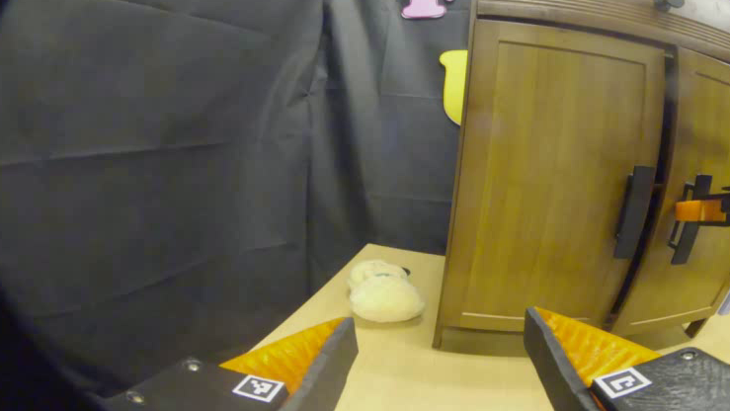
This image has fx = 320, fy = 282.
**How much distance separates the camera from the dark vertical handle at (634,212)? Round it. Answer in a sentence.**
The dark vertical handle at (634,212) sits about 21 centimetres away.

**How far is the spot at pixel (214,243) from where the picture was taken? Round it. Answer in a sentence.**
It's roughly 76 centimetres from the lens.

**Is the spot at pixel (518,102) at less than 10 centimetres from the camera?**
no

